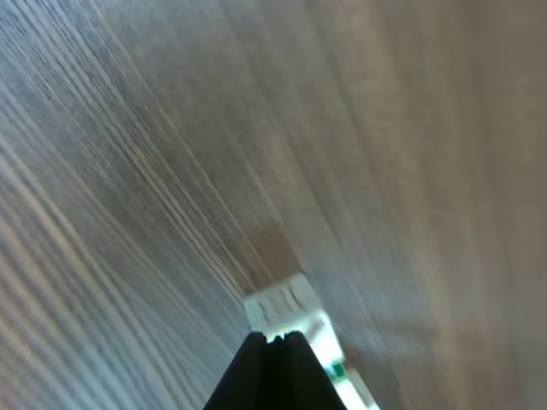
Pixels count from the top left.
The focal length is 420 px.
Prompt: What's the camera depth reading for the point at (494,155) in cm? Round it. Answer in JSON.
Response: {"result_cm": 19}

Prompt: Please tell me the depth of the whitish block located at (284,304) as seen from the camera. (Unit: cm) Round it. Answer in JSON.
Response: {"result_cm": 18}

Prompt: Quick one: the point at (355,126) nearer the lens than the point at (542,276)? Answer in JSON.
Response: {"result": true}

Prompt: How far into the scene is the point at (241,401), counting from the camera in cm? Round it. Answer in JSON.
Response: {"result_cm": 6}

Prompt: The point at (233,409) closer than 10 cm to the lens? Answer in JSON.
Response: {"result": true}

Prompt: What's the distance to the point at (325,98) from the camera position in cm? Round it. Answer in JSON.
Response: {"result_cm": 16}

Prompt: How far back from the lens is the point at (523,116) in cm? Round it. Answer in JSON.
Response: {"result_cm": 19}

